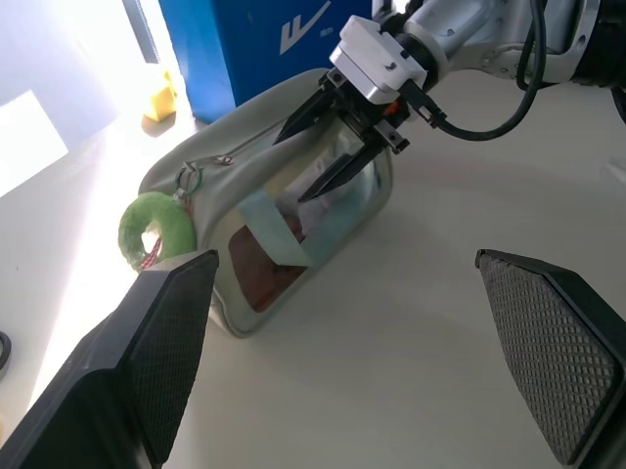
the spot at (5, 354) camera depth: 0.35 m
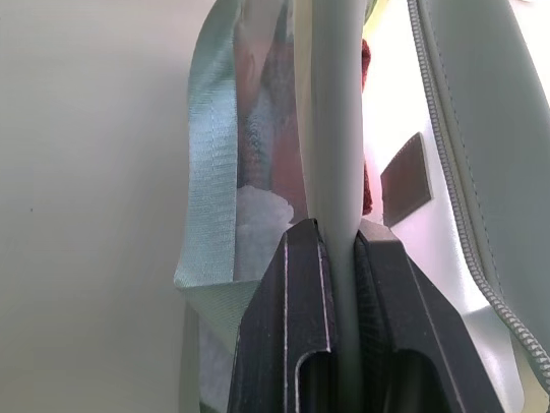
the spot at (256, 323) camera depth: 0.06 m
